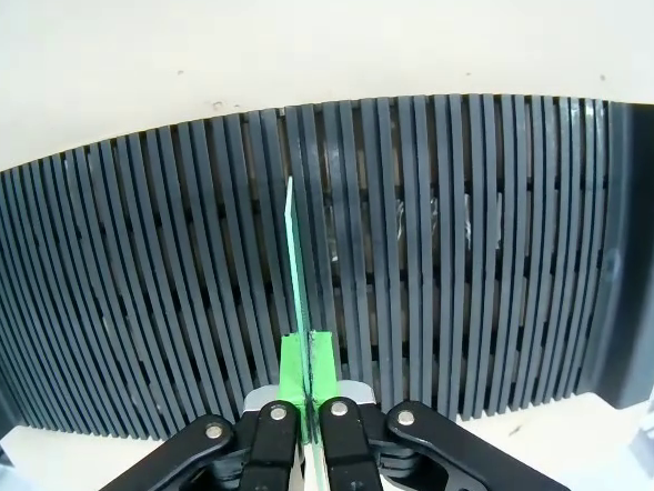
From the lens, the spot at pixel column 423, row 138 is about 7 inches away.
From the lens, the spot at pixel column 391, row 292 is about 7 inches away.
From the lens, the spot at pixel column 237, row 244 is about 7 inches away.
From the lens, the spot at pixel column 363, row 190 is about 7 inches away.
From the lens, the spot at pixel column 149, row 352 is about 8 inches away.
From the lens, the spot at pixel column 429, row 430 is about 4 inches away.
